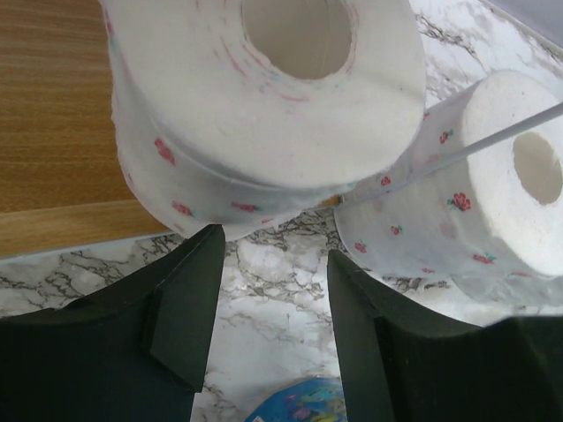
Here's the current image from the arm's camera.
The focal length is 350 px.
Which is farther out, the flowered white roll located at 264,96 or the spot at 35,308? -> the spot at 35,308
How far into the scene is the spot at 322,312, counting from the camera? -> 23.5 cm
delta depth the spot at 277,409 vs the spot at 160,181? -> 6.4 cm
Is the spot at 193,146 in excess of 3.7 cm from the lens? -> yes
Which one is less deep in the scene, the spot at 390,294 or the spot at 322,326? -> the spot at 390,294
